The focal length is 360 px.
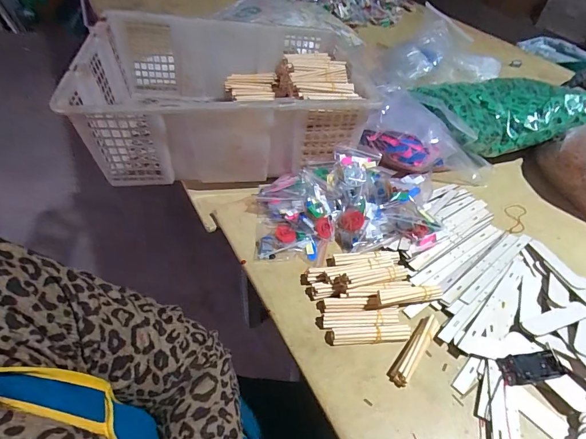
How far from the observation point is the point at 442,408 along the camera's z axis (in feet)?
1.368

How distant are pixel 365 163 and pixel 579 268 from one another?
15.07 inches

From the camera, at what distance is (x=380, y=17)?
1.292 m

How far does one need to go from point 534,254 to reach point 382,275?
0.270 meters

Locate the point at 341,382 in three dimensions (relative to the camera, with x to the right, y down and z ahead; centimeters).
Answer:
(5.9, 19.7, 43.1)

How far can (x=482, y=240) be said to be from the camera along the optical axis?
57.6 cm

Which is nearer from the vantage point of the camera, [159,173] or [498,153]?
[159,173]

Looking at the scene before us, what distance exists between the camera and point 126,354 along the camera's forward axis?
0.929 feet

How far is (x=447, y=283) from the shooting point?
523 mm

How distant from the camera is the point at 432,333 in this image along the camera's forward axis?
464mm

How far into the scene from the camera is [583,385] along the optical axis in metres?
0.421

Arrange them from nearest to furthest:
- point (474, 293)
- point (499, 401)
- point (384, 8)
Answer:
1. point (499, 401)
2. point (474, 293)
3. point (384, 8)

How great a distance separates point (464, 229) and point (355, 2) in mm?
1081

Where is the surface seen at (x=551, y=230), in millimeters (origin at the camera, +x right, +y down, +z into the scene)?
(455, 20, 628)

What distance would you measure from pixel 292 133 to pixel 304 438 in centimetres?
70.2

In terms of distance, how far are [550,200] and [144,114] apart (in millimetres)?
714

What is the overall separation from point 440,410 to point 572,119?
607 millimetres

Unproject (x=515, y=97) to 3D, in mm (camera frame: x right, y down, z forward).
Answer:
(446, -245, 714)

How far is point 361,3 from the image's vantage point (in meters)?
1.302

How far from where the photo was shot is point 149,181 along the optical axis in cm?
61.4

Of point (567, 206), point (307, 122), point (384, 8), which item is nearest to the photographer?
point (307, 122)

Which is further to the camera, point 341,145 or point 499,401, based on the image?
point 341,145

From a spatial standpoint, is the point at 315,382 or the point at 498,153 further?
the point at 498,153
